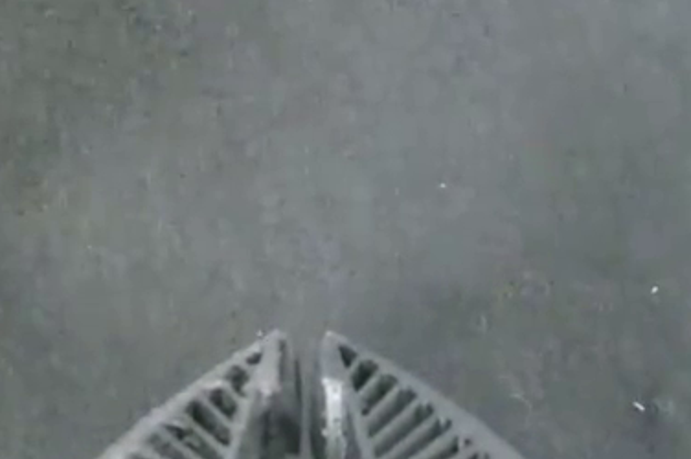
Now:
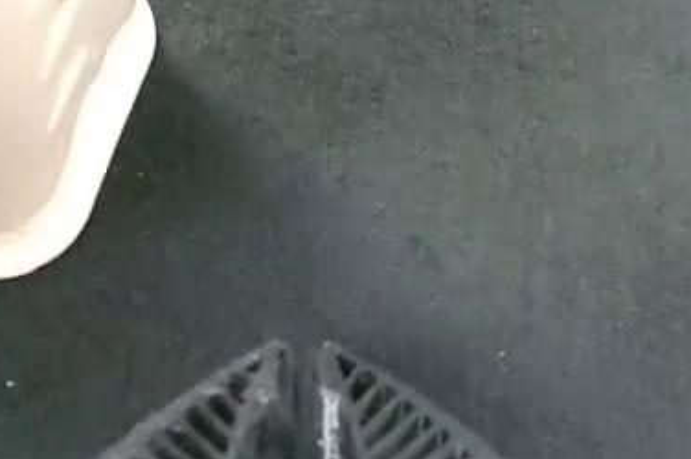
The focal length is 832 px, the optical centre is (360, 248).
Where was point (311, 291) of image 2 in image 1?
[52, 356]
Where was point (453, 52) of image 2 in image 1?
[126, 66]
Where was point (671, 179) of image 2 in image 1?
[386, 102]
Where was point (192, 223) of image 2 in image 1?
out of view
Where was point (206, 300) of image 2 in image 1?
out of view
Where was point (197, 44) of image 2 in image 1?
out of view
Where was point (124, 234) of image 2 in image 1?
out of view
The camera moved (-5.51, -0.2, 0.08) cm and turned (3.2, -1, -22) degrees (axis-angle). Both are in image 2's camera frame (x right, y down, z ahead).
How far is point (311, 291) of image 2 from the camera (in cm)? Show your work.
Match in image 1: (52, 356)
Lens distortion: small
Corrected for the turn = (52, 356) rotated by (-3.2, 1, 22) degrees = (40, 281)
Parallax in x = 40 - 311 = -271 px
Pixels from centre = 40 - 360 = -320 px
Depth = (focal length * move right - pixels from centre * move ahead) / parallax = (832 * (-5.51) - (-320) * 0.08) / (-271) = (-4584.32 - (-25.6)) / (-271) = -4558.72 / (-271) = 16.8 cm
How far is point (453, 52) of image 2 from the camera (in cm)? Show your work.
Match in image 1: (126, 66)
Lens distortion: small
Corrected for the turn = (126, 66) rotated by (-3.2, 1, 22) degrees = (219, 44)
Parallax in x = 219 - 453 = -234 px
Pixels from centre = 219 - 360 = -141 px
Depth = (focal length * move right - pixels from centre * move ahead) / parallax = (832 * (-5.51) - (-141) * 0.08) / (-234) = (-4584.32 - (-11.28)) / (-234) = -4573.04 / (-234) = 19.5 cm
